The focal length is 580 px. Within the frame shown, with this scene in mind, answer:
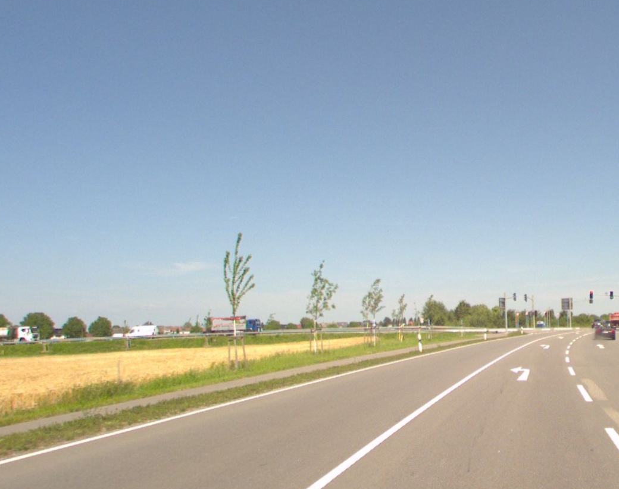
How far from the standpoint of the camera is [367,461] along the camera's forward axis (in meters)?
6.39

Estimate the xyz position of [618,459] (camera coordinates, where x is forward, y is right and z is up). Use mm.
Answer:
(5459, 3281, -2284)

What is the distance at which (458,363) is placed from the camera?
71.9 feet

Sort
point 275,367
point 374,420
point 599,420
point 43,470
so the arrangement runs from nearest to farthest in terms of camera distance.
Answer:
point 43,470
point 599,420
point 374,420
point 275,367

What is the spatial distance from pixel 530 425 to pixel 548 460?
7.25 feet

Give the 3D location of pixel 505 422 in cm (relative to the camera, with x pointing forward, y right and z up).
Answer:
(811, 289, -263)

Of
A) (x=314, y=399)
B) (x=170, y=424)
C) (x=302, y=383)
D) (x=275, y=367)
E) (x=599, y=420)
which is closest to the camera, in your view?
(x=599, y=420)

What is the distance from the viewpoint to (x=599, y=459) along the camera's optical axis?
18.2 ft

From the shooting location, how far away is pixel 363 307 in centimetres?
5727

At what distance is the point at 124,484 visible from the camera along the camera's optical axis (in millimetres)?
6118

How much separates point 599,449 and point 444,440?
1.99 metres

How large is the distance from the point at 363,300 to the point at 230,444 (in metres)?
49.8

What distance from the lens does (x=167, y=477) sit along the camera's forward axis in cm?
630

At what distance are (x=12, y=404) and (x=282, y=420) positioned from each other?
11.7 meters

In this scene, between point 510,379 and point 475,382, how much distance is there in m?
1.18

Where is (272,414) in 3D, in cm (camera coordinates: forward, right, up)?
(1043, -60, -292)

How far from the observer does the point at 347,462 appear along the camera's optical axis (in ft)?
20.8

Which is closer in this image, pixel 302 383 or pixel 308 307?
pixel 302 383

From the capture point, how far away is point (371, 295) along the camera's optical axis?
4688 centimetres

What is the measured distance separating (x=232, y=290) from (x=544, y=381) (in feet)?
58.8

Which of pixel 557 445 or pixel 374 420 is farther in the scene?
pixel 374 420

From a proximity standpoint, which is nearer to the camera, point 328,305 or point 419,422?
point 419,422

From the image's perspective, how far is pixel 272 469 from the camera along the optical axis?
6226 millimetres
